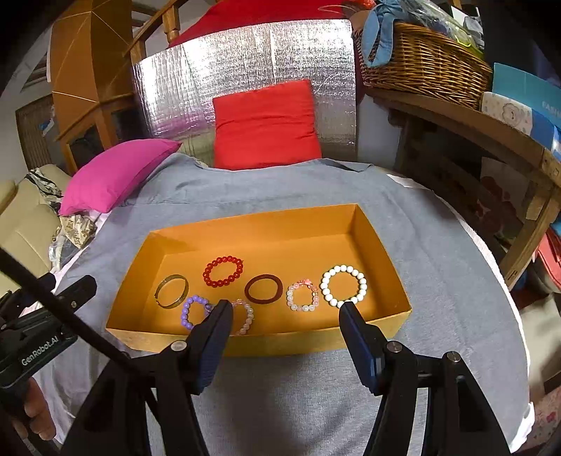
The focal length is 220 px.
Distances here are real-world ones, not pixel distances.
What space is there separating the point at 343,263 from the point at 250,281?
0.14 meters

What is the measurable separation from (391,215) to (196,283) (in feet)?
1.24

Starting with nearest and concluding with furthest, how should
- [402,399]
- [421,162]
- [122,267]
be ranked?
[402,399], [122,267], [421,162]

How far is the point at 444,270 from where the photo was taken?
27.9 cm

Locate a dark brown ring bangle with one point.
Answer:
(264, 288)

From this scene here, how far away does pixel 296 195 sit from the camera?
481mm

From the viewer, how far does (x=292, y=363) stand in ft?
0.71

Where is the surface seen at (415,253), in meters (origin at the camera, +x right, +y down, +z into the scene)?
(0.219, 0.010, 0.312)

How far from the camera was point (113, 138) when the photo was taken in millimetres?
638

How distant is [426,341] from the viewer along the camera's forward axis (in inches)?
8.15

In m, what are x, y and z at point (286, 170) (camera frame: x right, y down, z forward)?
(0.006, -0.222, 0.597)

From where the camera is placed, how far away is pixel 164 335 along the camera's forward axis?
188 mm

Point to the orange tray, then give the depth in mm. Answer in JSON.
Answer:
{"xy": [386, 260], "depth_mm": 243}

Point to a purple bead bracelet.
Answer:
(194, 310)

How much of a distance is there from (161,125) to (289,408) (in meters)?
1.14

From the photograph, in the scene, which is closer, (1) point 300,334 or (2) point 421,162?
(1) point 300,334

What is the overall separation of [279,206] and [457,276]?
36.9 centimetres

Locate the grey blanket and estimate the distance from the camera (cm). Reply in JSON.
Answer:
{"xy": [438, 246], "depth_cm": 31.9}

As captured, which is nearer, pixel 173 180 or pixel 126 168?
pixel 126 168

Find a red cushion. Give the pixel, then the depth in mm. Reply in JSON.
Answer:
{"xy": [265, 126], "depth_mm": 708}

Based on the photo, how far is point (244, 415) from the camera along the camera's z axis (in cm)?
17.5

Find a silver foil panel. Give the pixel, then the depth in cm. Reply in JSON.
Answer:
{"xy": [245, 70], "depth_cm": 66.0}

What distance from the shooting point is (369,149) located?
0.90 metres
